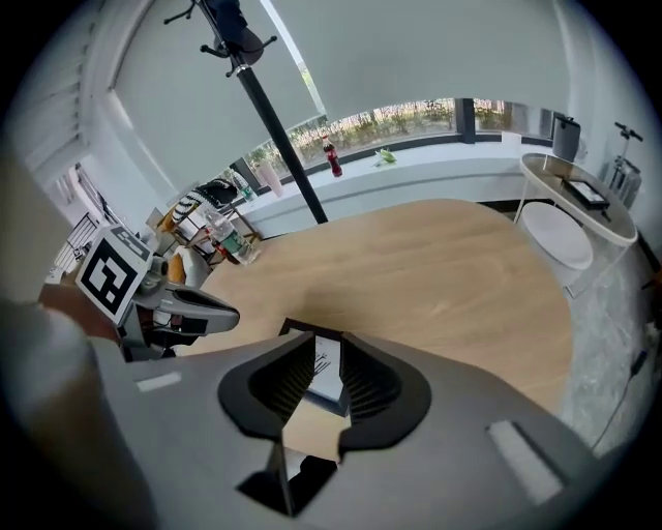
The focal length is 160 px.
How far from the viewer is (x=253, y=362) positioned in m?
0.06

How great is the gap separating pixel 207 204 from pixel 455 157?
1465 mm

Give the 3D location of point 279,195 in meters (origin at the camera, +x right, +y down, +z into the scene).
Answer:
(-0.358, -0.467, 1.041)

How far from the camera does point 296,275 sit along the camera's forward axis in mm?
362

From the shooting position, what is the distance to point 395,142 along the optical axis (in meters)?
0.83

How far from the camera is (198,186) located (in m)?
0.83

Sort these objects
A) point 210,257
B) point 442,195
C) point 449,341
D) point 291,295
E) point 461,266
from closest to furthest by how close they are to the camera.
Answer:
point 449,341 < point 461,266 < point 291,295 < point 442,195 < point 210,257

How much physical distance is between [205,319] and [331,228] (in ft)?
1.17

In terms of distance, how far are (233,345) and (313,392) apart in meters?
0.23

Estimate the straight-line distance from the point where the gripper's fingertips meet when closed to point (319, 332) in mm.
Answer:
152

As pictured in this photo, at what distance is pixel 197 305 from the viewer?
149 millimetres

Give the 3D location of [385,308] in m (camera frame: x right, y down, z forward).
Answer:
(0.088, 0.077, 0.237)

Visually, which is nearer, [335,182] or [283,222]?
[335,182]

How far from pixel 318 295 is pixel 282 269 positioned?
144 mm

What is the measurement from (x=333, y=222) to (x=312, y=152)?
0.96 m

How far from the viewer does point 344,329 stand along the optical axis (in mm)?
240

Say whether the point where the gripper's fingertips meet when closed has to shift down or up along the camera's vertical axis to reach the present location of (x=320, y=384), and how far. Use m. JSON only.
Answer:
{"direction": "down", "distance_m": 0.126}

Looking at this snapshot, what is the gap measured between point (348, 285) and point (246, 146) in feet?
3.96

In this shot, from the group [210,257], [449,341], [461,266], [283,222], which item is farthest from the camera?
[210,257]

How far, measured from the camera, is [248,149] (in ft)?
2.96

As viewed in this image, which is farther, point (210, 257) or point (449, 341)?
point (210, 257)

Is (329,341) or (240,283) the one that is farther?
(240,283)

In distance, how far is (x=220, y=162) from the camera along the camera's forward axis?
98.5 cm

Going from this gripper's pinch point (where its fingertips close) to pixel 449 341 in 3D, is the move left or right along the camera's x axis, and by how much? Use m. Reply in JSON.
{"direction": "right", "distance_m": 0.169}

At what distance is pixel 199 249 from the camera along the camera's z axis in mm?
1695

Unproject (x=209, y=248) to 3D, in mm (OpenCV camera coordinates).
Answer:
(-1482, -143, 1647)

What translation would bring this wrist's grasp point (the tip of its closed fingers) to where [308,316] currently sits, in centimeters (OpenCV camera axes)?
(-3.3, 5.1, 17.5)
